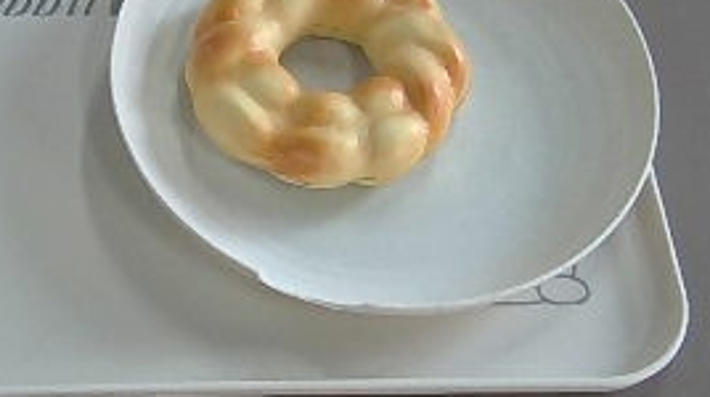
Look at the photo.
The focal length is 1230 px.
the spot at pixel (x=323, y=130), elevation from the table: 3.1 cm.
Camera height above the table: 37.9 cm.
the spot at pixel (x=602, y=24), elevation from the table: 2.2 cm.
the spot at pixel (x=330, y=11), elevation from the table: 2.4 cm.
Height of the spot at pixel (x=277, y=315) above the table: 0.0 cm.
